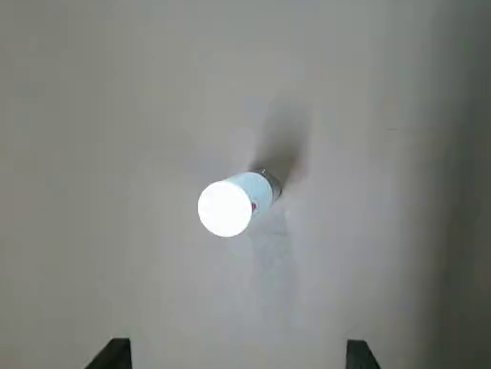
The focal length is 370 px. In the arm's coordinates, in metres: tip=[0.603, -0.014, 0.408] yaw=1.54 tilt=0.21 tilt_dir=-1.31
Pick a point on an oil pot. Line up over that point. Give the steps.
Oil pot: at (231, 206)
Spot straight below the gripper: (316, 208)
Error right in the image ~ -0.077 m
Error up in the image ~ 0.025 m
Image right, in the arm's axes = (cos(yaw), sin(yaw)) = (cos(1.54), sin(1.54)) = (0.031, 1.000)
Image up, in the arm's axes = (-sin(yaw), cos(yaw)) = (-1.000, 0.031)
Move = error right * image right + error up * image up = -0.077 * (0.031, 1.000) + 0.025 * (-1.000, 0.031) = (-0.027, -0.076) m
Target = tip + move = (0.603, -0.014) + (-0.027, -0.076) = (0.576, -0.090) m
Length of the move = sqrt((-0.027)**2 + (-0.076)**2) = 0.081 m
Lined up already (within 0.02 m)? 0.081 >= 0.02, so no
